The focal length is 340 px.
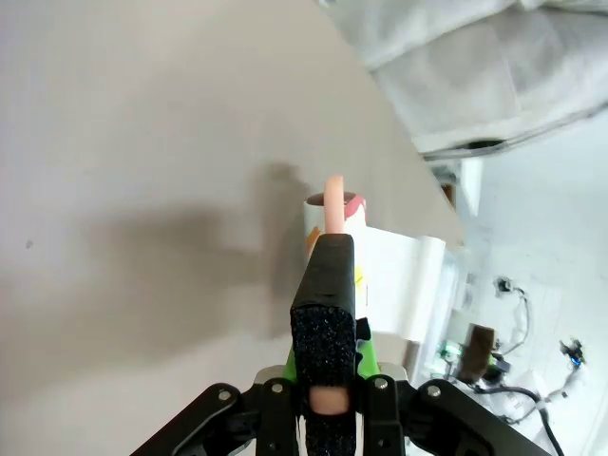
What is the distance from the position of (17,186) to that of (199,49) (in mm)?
120

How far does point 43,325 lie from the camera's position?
0.12 m

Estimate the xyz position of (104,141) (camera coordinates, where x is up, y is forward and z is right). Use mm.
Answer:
(42, 135, -91)

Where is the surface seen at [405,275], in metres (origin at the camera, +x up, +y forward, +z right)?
(-0.043, 0.341, 0.104)

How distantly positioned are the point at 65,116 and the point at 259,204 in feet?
0.46

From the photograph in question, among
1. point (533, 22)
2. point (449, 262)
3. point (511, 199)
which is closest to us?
point (533, 22)

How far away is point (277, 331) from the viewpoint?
272 millimetres

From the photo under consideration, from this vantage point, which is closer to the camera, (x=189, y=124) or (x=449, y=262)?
(x=189, y=124)

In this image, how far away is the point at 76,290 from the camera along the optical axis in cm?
13.3

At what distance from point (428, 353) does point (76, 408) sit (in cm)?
92.1

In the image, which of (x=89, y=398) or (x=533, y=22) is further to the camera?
(x=533, y=22)

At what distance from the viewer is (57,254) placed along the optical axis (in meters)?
0.12

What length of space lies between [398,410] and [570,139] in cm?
316.8

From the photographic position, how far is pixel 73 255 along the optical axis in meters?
0.13

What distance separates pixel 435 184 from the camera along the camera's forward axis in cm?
67.6

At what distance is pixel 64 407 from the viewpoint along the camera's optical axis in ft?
0.41

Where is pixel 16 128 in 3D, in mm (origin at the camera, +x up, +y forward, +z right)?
(42, 98, -115)

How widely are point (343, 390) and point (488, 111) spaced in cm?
54.4

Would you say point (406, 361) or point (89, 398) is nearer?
point (89, 398)

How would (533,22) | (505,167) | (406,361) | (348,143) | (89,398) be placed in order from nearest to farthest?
(89,398) < (348,143) < (533,22) < (406,361) < (505,167)

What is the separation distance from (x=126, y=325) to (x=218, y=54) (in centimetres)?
15.9

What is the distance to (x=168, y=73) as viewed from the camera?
155 millimetres

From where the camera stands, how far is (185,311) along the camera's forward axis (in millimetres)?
191
